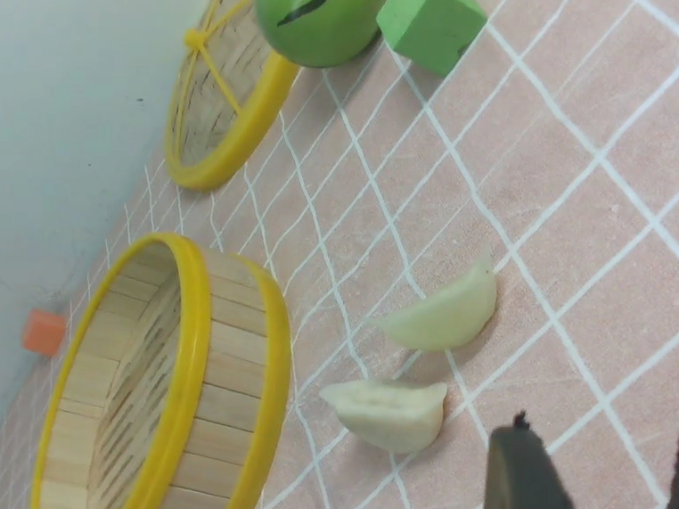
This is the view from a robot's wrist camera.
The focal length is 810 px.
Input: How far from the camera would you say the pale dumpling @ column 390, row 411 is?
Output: Approximately 0.330 m
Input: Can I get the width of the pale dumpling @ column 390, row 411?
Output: Approximately 0.030 m
